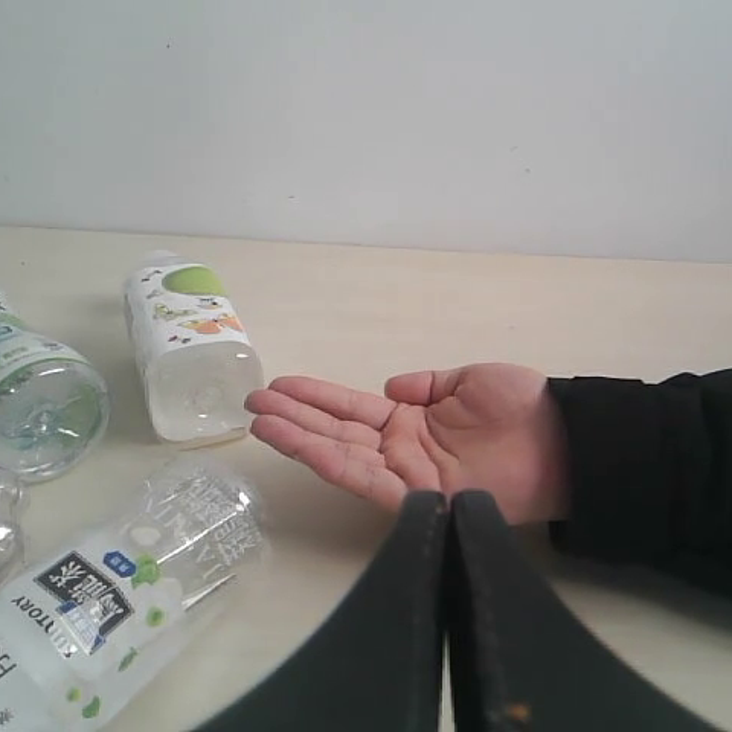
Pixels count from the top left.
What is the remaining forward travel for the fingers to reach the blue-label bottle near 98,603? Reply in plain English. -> About 4.7 inches, forward only.
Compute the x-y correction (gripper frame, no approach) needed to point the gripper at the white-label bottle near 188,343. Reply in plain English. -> It's 5.4 inches left and 2.9 inches down.
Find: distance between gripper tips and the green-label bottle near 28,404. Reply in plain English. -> 13.1 inches away.
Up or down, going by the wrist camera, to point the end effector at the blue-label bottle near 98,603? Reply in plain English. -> Looks like down.
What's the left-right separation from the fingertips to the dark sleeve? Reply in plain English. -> Around 4.6 inches right.
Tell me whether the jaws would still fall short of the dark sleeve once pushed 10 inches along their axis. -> No
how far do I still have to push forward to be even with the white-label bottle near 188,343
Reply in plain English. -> 11.2 inches forward.
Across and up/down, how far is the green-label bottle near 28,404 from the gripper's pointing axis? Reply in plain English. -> Go 8.1 inches left and 3.6 inches down.
